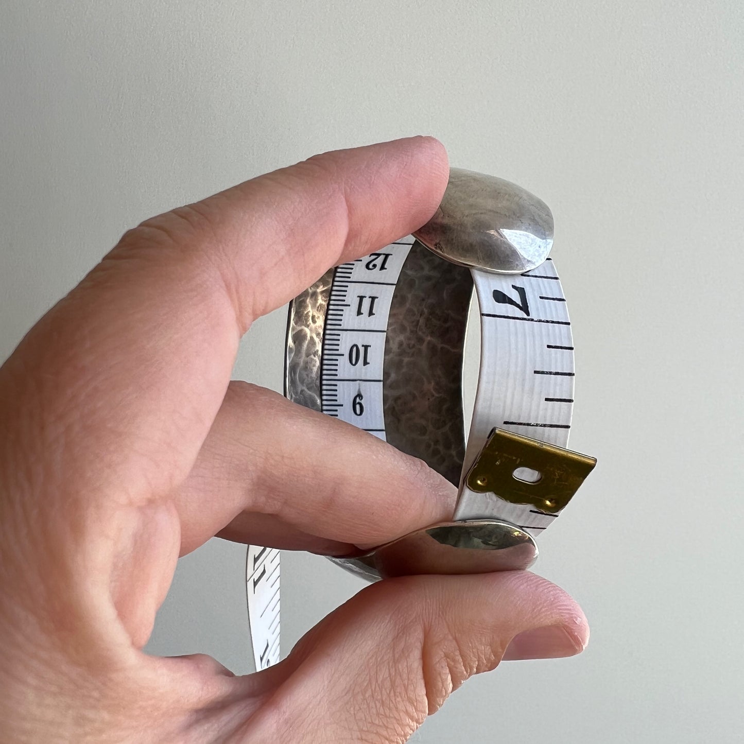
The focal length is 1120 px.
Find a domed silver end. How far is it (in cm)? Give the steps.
Location: (448, 551)
Edge pixels: (334, 563), (534, 541)
Apparent size = √((534 - 334)² + (563 - 541)²) = 201 px
Real size ≈ 3.6 cm
Depth = focal length · real size / apparent size = 1120 · 3.6 / 201 = 20.1 cm
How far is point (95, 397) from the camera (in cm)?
15.8
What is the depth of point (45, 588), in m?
0.157
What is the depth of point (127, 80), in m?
0.264
